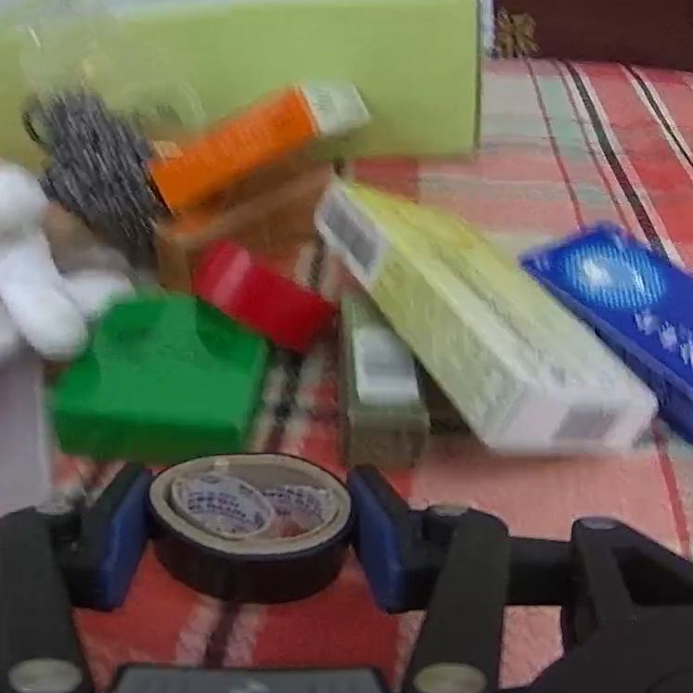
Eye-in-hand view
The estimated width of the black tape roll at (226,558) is 3.3 cm.
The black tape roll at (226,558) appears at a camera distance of 10.9 cm.
